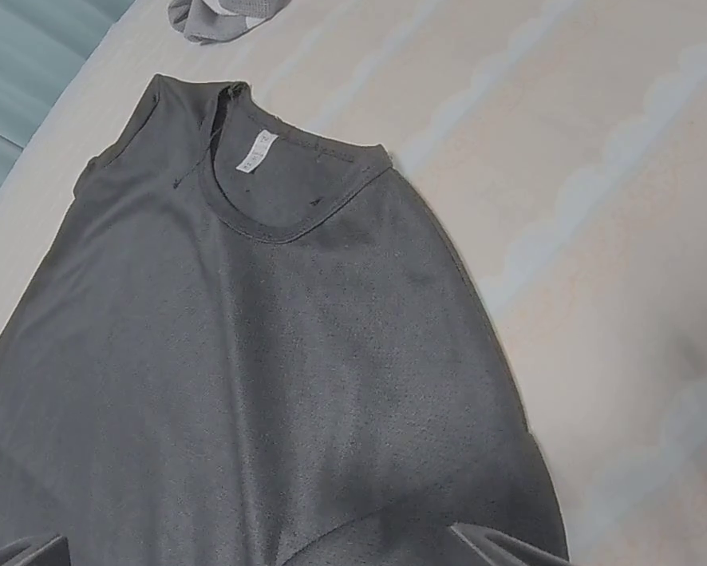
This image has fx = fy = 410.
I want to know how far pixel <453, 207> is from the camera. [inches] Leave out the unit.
7.0
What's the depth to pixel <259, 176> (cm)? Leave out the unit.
24.3
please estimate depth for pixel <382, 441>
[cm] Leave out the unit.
14.3
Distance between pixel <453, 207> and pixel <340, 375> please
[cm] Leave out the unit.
8.4
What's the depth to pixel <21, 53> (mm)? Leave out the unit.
1050
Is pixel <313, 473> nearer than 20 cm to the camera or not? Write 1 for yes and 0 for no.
1
